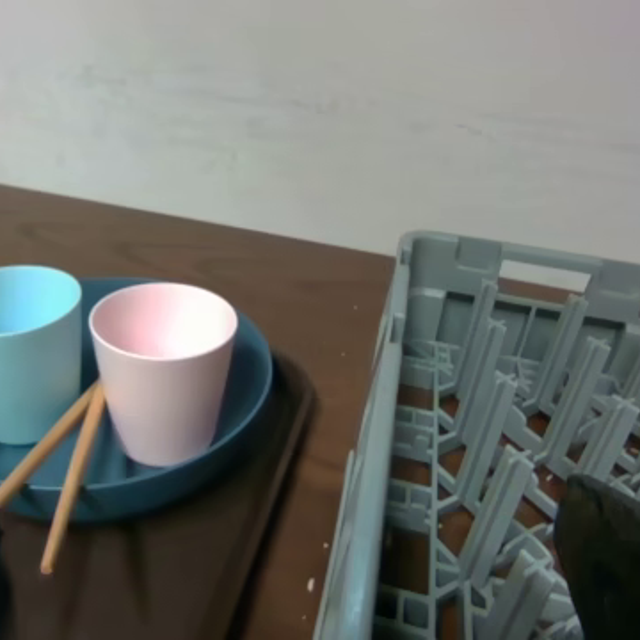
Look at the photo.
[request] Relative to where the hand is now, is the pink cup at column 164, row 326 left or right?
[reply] Left.
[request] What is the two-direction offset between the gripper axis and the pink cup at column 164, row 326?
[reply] Left 58 mm, down 70 mm.
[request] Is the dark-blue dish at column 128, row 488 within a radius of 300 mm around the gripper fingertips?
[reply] Yes.
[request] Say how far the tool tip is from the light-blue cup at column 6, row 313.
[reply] 283 mm.
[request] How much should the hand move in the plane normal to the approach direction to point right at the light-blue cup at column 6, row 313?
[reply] Left 150 mm, down 65 mm.
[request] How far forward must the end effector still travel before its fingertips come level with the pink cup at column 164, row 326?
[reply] 224 mm.
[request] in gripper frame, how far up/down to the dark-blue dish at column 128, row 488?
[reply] Down 111 mm.
